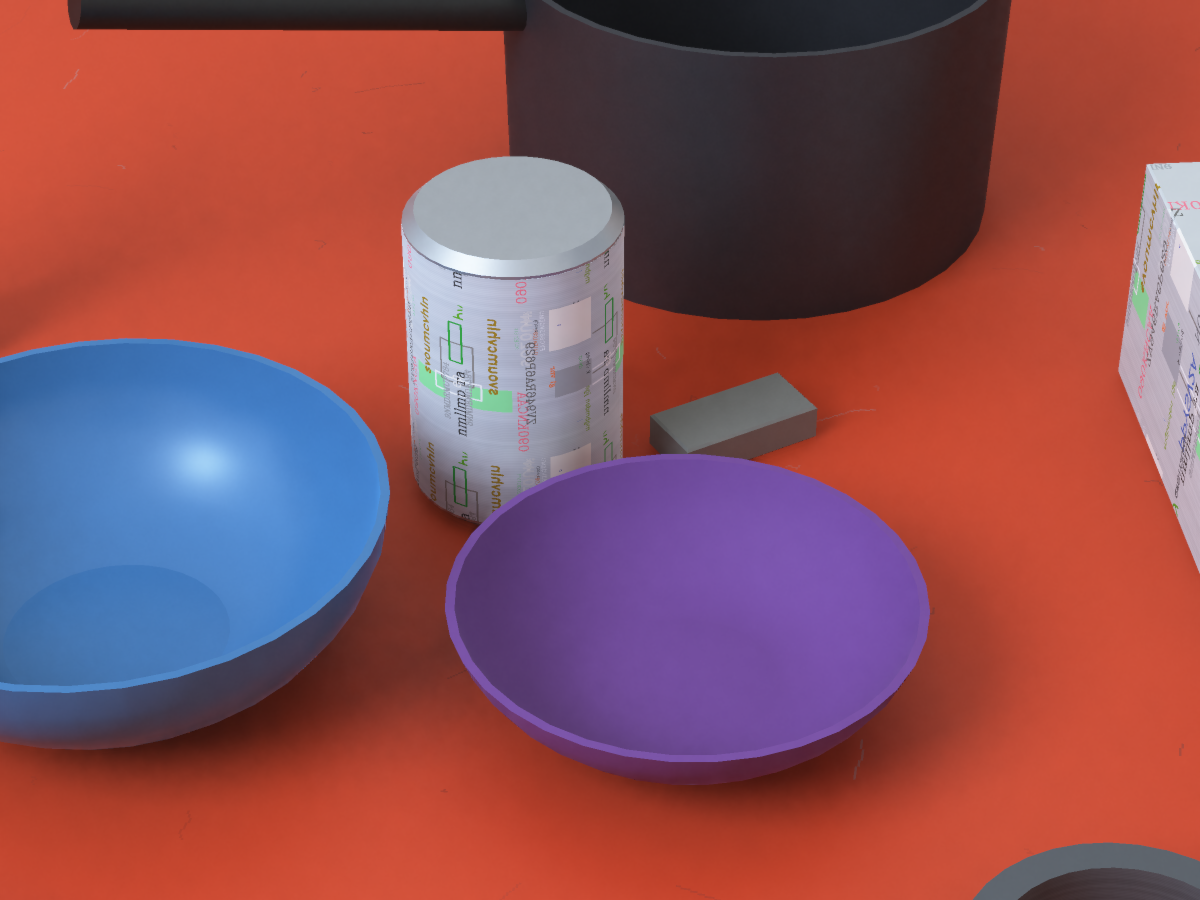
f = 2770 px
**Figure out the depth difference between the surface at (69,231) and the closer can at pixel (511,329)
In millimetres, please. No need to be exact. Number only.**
210

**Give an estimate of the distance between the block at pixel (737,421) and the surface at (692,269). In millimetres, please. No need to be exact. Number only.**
90

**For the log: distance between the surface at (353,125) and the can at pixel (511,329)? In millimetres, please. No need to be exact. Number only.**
307

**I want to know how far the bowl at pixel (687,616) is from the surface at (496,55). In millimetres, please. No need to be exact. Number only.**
401

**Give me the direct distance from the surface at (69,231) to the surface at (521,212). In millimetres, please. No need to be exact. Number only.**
273

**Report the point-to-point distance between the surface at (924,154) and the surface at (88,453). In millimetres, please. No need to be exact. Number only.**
331

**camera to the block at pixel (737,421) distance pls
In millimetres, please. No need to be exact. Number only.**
983

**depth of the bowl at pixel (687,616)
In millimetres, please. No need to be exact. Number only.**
911

